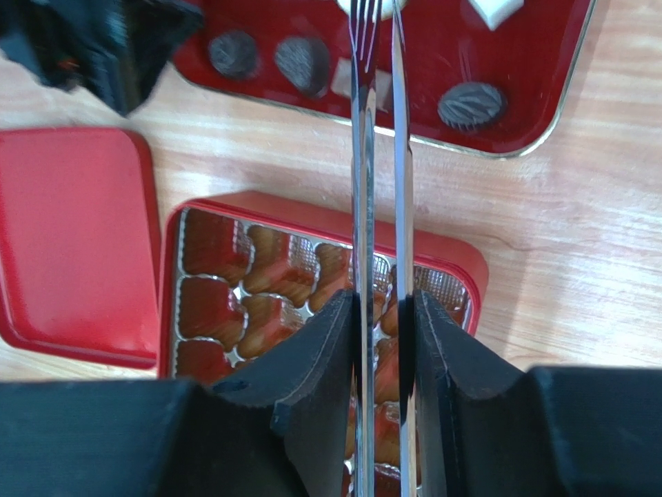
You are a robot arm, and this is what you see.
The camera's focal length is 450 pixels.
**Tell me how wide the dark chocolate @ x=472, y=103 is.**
Roughly 0.034 m.

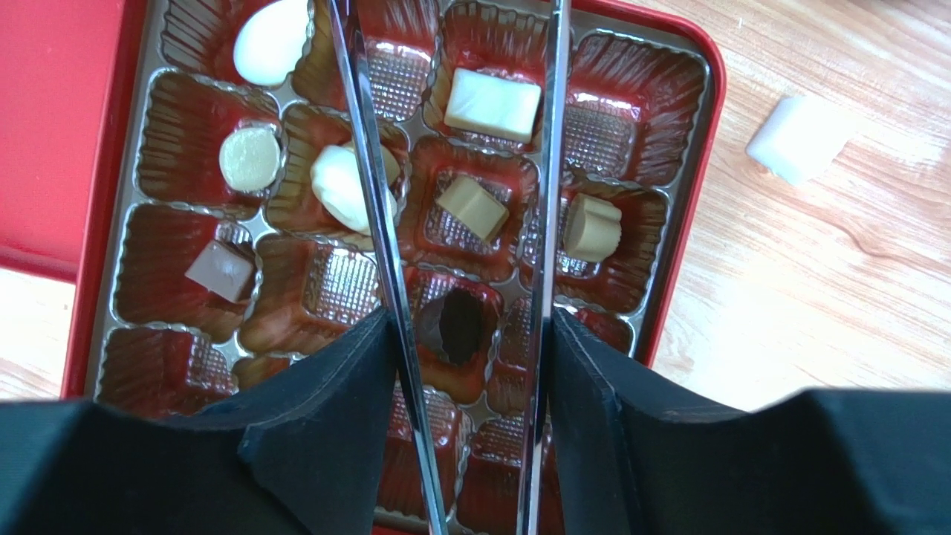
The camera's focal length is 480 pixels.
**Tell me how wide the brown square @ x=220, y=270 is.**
Roughly 0.020 m.

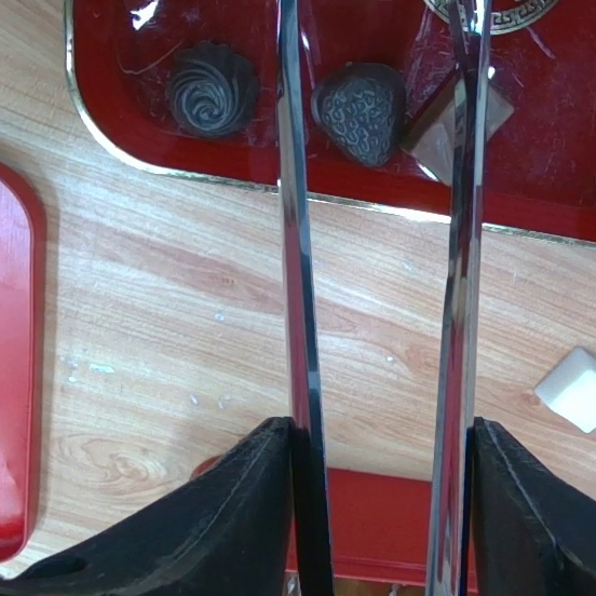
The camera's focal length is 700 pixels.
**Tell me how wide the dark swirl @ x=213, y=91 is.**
Roughly 0.028 m.

